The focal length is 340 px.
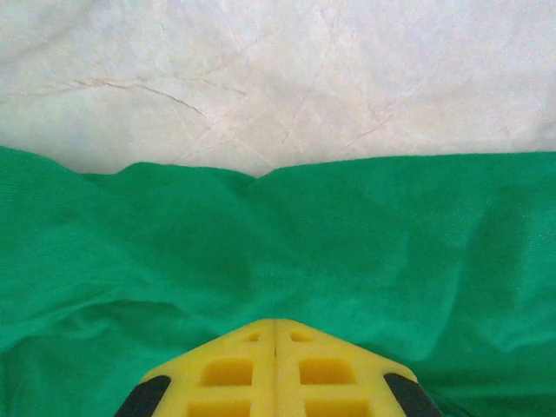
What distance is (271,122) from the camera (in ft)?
0.414

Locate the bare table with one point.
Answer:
(278,78)

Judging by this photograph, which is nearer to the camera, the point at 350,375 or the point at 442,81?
the point at 350,375

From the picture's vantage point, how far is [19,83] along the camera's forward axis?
129mm

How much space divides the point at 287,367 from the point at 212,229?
57 millimetres

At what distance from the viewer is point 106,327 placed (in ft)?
0.403

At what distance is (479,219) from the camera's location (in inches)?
4.70

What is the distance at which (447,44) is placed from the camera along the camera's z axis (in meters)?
0.121

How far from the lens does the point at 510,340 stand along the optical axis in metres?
0.116

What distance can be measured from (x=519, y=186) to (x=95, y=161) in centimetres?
15.6

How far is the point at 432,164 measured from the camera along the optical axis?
121 mm

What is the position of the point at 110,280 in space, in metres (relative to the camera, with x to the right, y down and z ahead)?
(-0.055, 0.024, 0.115)

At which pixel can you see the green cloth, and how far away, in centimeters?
(347, 235), 11.6 centimeters

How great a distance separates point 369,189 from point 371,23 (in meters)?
0.060

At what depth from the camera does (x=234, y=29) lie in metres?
0.124

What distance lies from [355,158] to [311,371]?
0.260ft

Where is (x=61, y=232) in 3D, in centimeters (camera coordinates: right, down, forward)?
(-6.7, 0.7, 10.8)

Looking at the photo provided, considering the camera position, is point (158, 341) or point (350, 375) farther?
point (158, 341)

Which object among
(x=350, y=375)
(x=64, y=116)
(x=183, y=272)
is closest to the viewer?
(x=350, y=375)
